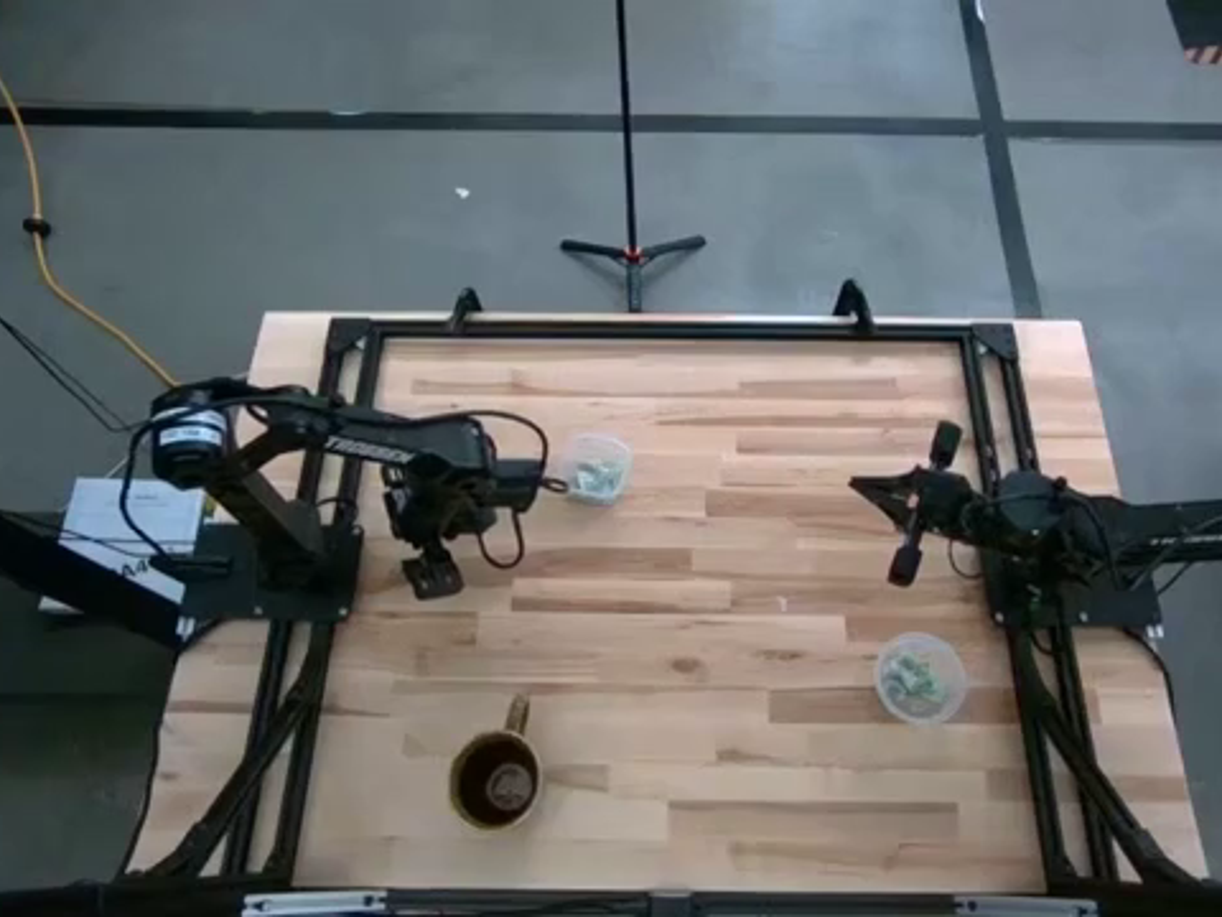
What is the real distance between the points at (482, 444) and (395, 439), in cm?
9.9
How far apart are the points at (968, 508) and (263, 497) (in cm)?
73.4
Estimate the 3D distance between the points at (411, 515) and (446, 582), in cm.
8.7
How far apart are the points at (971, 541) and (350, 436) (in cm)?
64.9
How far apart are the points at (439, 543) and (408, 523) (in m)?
0.05
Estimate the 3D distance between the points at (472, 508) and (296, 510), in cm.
19.5
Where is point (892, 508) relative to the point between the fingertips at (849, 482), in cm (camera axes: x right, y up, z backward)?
3.9, -2.7, 4.0
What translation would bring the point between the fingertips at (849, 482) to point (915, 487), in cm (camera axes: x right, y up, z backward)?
6.6, -0.5, 3.6
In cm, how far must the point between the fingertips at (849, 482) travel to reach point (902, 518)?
7.6
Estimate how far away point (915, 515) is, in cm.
91.4
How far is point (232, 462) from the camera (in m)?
0.68
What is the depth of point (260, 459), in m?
0.71
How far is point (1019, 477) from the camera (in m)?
0.81
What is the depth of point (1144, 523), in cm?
83.9
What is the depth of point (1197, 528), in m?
0.82
